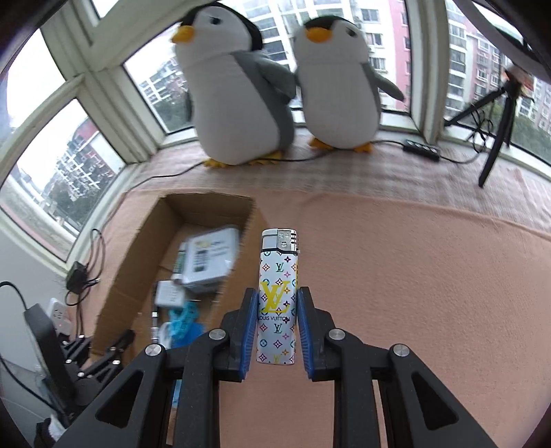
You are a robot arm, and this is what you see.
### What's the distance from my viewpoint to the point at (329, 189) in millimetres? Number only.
279

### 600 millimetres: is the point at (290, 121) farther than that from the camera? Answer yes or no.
No

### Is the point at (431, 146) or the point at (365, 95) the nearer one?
point at (365, 95)

